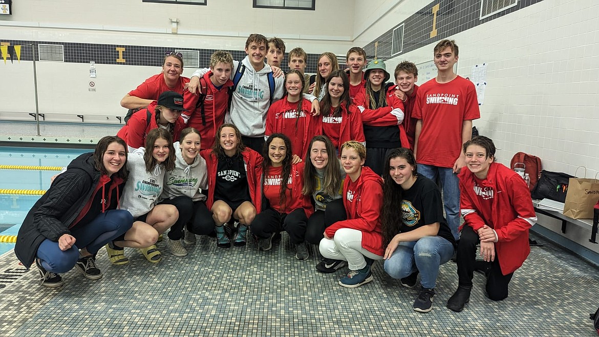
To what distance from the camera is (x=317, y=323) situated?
202 centimetres

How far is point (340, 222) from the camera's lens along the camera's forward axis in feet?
8.24

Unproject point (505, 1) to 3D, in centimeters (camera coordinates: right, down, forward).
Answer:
(219, -177, 393)

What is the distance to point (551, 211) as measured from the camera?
3131 millimetres

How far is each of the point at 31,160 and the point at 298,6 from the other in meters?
7.35

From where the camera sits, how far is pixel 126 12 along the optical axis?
9.70 metres

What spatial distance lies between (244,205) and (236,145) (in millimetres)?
498

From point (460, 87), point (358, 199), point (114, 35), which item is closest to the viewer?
point (358, 199)

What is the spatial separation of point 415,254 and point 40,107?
11.0 metres

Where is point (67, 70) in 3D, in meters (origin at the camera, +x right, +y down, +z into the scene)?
(-6.05, -2.56, 9.63)

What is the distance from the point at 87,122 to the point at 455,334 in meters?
10.4

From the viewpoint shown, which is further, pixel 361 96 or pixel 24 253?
pixel 361 96

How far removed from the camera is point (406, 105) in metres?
3.30

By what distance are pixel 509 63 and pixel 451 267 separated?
2.35 meters

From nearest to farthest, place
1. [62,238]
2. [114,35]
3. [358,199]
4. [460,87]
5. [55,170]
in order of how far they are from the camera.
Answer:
[62,238] → [358,199] → [460,87] → [55,170] → [114,35]

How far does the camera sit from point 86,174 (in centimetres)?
226

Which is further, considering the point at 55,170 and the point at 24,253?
the point at 55,170

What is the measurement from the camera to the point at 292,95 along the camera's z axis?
313 cm

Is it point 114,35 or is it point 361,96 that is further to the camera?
point 114,35

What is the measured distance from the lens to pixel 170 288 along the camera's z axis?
7.68 ft

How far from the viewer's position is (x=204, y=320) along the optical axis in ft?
6.57

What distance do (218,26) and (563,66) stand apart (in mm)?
8707

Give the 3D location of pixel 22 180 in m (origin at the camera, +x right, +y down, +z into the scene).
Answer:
(-4.11, 0.18, 5.47)
